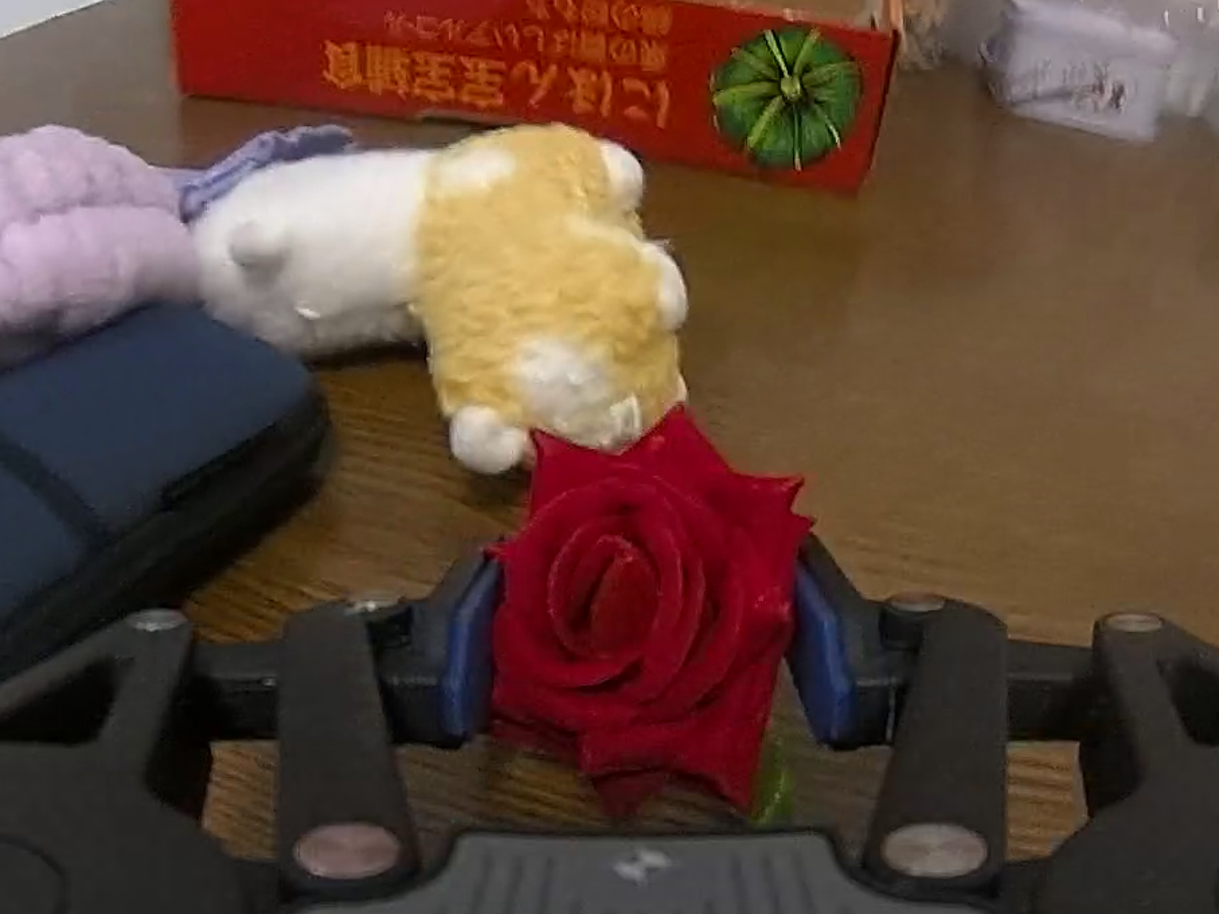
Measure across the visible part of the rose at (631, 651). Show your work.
Physical size ≈ 5.3 cm
Opposite edges: (608, 798), (671, 413)
Size in pixels = √((671 - 608)² + (798 - 413)²) = 390 px
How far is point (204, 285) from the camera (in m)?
0.23
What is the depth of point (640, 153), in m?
0.41
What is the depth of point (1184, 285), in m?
0.36
